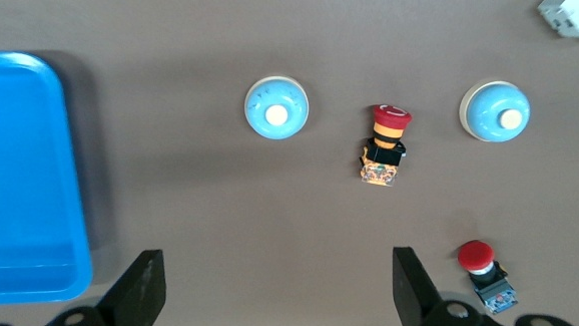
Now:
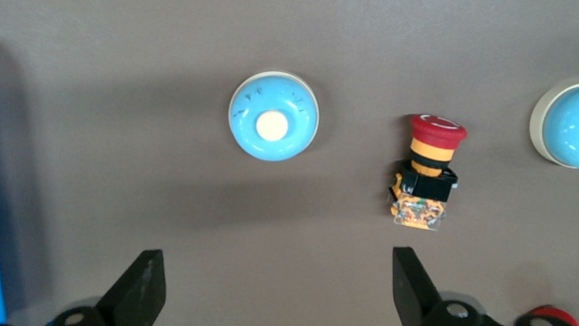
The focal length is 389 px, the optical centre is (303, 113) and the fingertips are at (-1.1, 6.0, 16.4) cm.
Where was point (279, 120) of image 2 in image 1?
[281, 111]
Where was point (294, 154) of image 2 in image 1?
[291, 134]
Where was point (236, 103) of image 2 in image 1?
[251, 99]
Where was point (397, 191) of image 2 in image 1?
[364, 159]
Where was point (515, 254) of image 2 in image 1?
[450, 203]
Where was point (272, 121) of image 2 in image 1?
[276, 112]
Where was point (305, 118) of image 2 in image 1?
[299, 109]
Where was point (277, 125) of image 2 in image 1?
[280, 115]
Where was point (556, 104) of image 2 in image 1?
[475, 96]
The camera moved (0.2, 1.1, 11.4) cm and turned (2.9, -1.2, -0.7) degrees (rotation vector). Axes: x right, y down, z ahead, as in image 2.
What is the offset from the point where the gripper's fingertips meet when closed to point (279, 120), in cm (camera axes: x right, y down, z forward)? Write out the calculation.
Same point in image 1: (281, 111)
Lens distortion: small
Corrected for the turn = (281, 111) rotated by (-2.9, 1.2, 0.7) degrees = (289, 130)
Disparity in x = 289 - 279 = 10 px
Pixels from centre = 289 - 303 = -14 px
Depth = (focal length * move right - pixels from centre * move ahead) / disparity = (389 * 0.2 - (-14) * 11.4) / 10 = (77.8 - (-159.6)) / 10 = 237.4 / 10 = 23.7 cm
Right of the camera = (x - centre x) * depth / focal length = (279 - 303) * 23.7 / 389 = -1.5 cm
Down from the camera = (y - centre y) * depth / focal length = (120 - 113) * 23.7 / 389 = 0.4 cm
Offset = (right, down, depth) - fingertips = (-1.5, 0.4, 23.7) - (-1.1, 6.0, 16.4) = (-0.4, -5.6, 7.3) cm
Between the fingers? no
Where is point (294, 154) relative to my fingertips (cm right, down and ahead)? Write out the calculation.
Same point in image 1: (291, 134)
Lens distortion: small
Corrected for the turn = (291, 134) rotated by (-2.9, 1.2, 0.7) degrees = (299, 154)
Disparity in x = 299 - 294 = 5 px, too small to triangulate
Depth ~ 26.2 cm
Right of the camera = (x - centre x) * depth / focal length = (294 - 303) * 26.2 / 389 = -0.6 cm
Down from the camera = (y - centre y) * depth / focal length = (154 - 113) * 26.2 / 389 = 2.8 cm
Offset = (right, down, depth) - fingertips = (-0.6, 2.8, 26.2) - (-1.1, 6.0, 16.4) = (0.5, -3.2, 9.8) cm
Between the fingers? no
